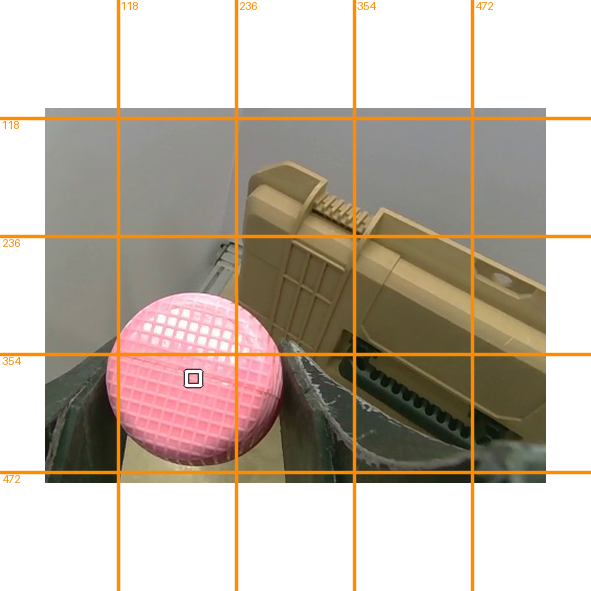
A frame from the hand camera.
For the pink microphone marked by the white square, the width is 4.2 cm.
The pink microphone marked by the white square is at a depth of 9.3 cm.
